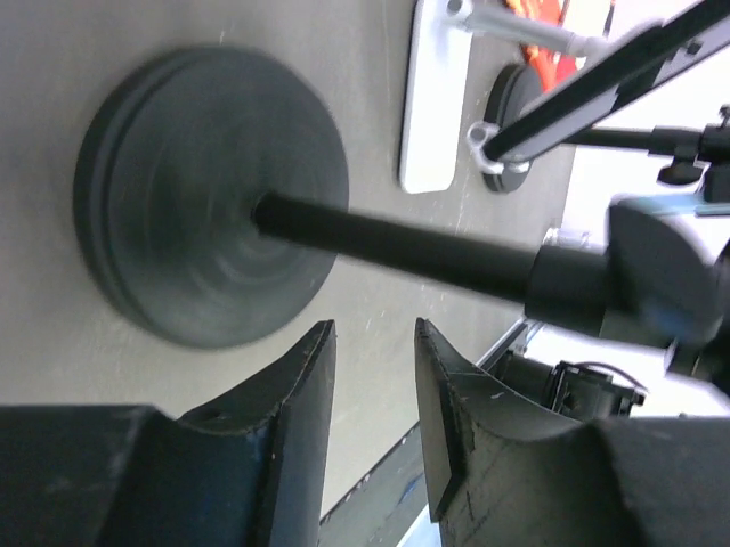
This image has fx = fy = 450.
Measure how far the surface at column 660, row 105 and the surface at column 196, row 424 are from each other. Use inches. I'd say 30.1 inches.
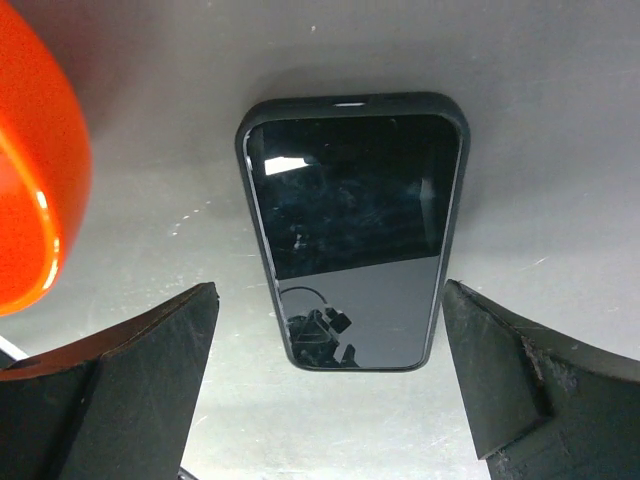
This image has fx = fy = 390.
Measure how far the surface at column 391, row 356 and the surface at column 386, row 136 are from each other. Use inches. I'd say 4.9 inches.
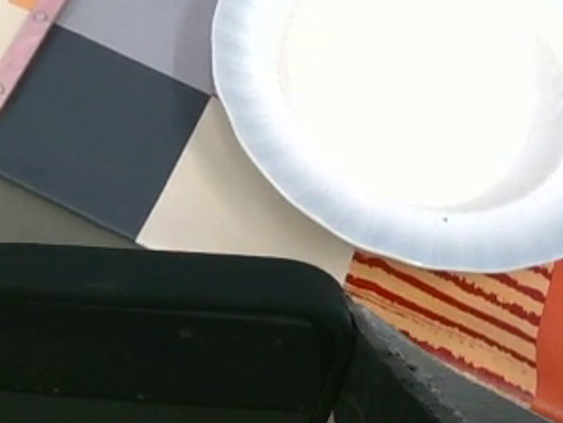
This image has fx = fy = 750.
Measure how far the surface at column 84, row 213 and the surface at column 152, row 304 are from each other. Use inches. I'd say 8.6 inches.
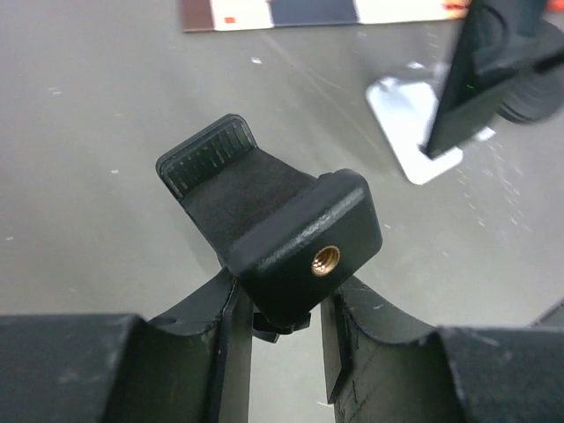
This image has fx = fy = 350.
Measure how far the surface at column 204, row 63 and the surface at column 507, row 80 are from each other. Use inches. I'd say 10.2 inches.
